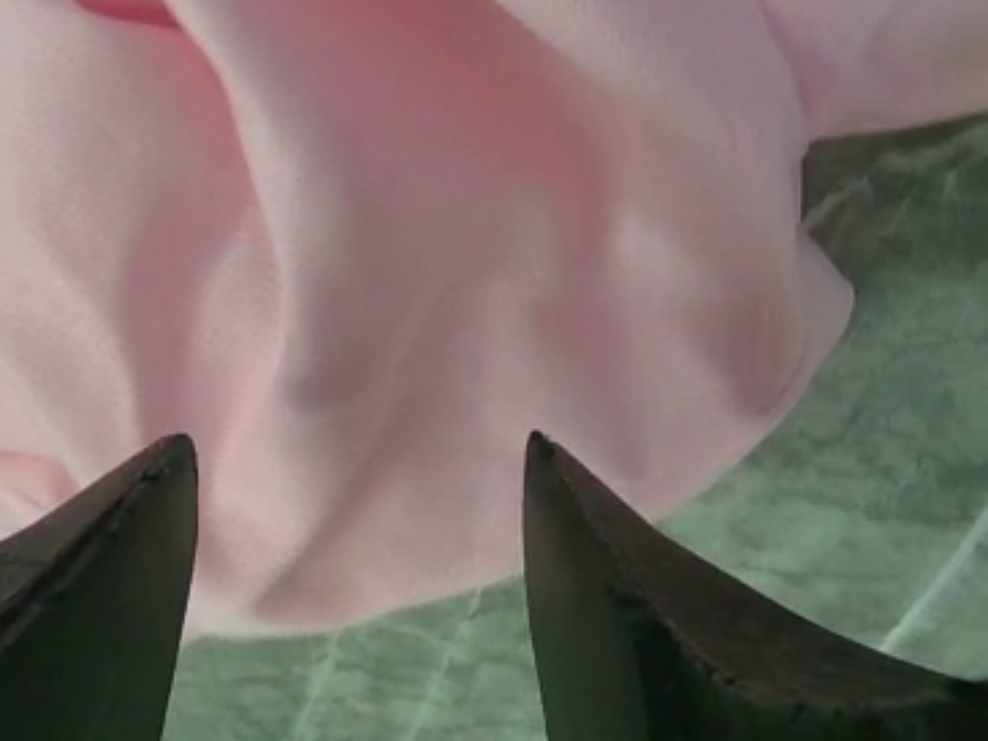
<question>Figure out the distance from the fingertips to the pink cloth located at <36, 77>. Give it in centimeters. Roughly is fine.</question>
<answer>roughly 8 cm</answer>
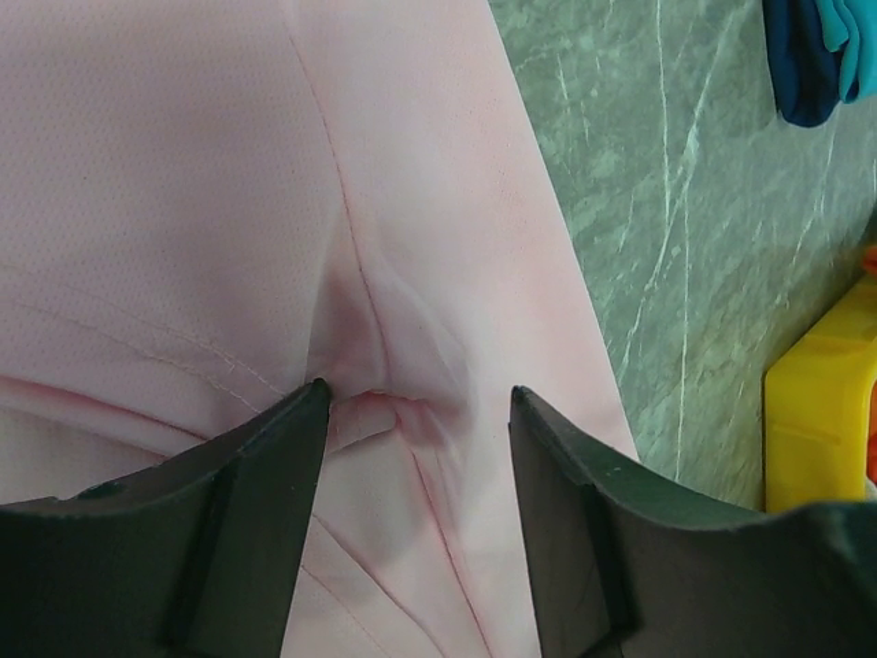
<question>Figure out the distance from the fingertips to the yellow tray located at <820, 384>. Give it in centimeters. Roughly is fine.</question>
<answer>roughly 32 cm</answer>
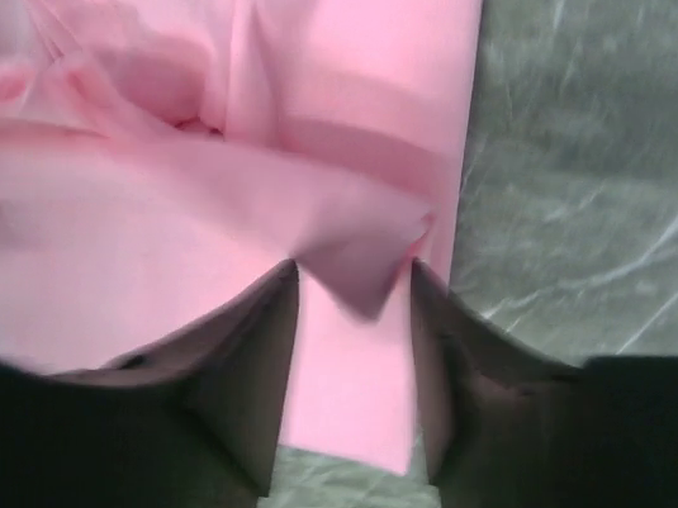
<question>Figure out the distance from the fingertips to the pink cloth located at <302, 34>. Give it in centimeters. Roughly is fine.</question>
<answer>roughly 8 cm</answer>
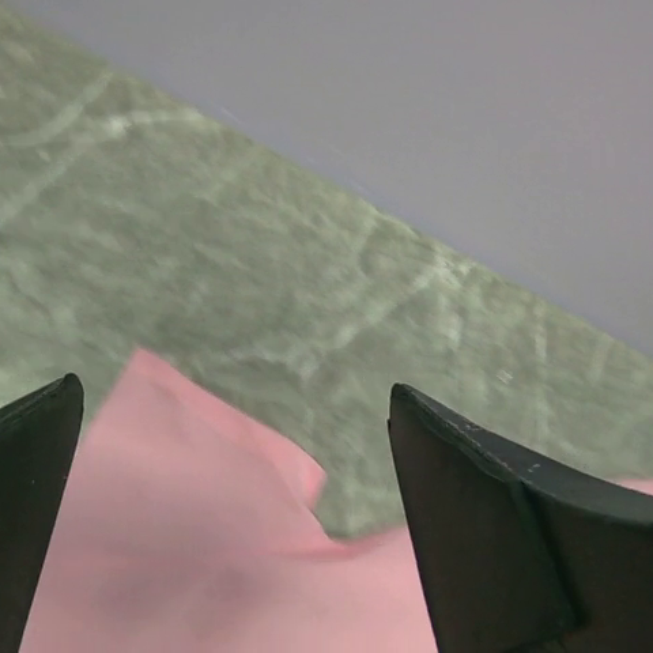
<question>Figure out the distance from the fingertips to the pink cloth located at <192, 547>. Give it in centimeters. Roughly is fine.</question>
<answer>roughly 21 cm</answer>
